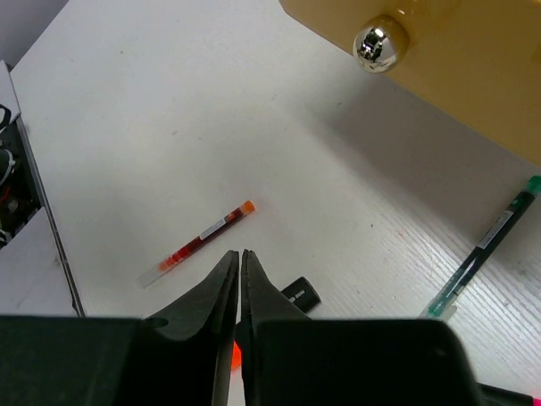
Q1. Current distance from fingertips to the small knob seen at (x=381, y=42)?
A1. Roughly 10.9 centimetres.

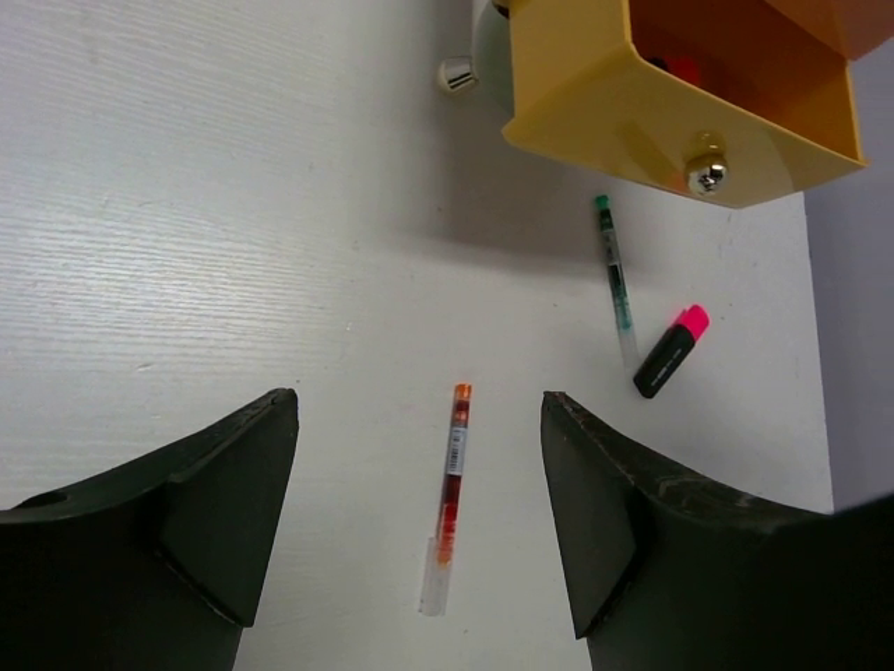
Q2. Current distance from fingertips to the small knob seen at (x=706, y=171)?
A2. Roughly 23.3 centimetres.

